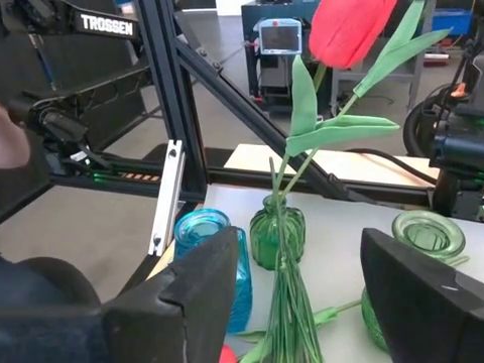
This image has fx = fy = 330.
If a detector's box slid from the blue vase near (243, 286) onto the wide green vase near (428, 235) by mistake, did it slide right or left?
Right
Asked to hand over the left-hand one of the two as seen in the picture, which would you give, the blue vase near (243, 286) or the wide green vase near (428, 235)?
The blue vase
